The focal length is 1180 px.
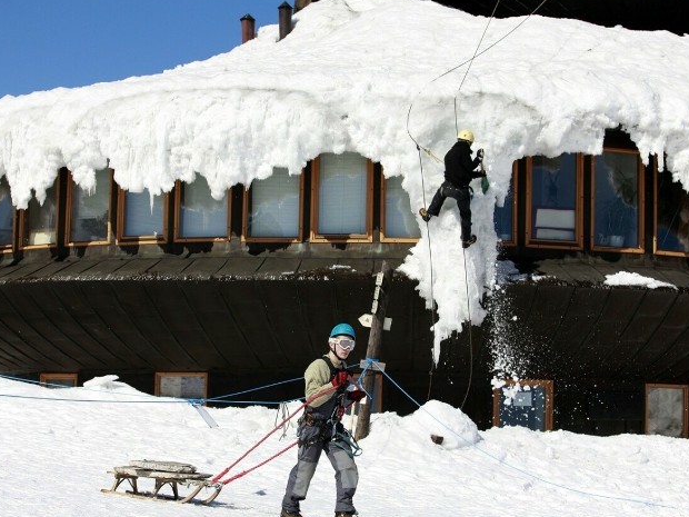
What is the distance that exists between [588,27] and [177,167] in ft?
25.5

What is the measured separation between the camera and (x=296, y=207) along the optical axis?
1721 centimetres

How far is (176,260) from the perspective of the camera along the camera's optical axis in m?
17.2

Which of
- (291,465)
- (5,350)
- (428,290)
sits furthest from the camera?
(5,350)

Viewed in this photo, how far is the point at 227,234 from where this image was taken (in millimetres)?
17299

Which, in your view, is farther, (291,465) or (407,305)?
(407,305)

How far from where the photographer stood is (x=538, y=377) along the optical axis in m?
17.4

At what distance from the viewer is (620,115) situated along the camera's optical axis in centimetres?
1649

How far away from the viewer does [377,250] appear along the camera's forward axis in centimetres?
1673

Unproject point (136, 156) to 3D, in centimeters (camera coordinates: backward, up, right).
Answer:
(-1704, 149, -303)

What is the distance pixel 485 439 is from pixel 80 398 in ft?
17.4

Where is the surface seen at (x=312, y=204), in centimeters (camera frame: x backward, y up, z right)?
(-1706, 79, -46)

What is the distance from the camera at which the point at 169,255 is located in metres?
17.4

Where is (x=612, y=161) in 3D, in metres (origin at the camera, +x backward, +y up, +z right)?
(-17.57, 1.43, 3.97)

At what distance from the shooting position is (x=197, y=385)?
58.9 feet

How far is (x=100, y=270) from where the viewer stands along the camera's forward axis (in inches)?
678

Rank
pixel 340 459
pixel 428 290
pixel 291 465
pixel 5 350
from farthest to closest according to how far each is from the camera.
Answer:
pixel 5 350, pixel 428 290, pixel 291 465, pixel 340 459

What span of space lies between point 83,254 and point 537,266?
22.5ft

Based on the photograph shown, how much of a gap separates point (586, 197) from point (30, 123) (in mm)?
8436

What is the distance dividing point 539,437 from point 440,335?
190 cm

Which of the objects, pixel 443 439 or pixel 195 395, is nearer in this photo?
pixel 443 439

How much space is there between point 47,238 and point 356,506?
926cm

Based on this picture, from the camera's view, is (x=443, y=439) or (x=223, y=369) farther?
(x=223, y=369)
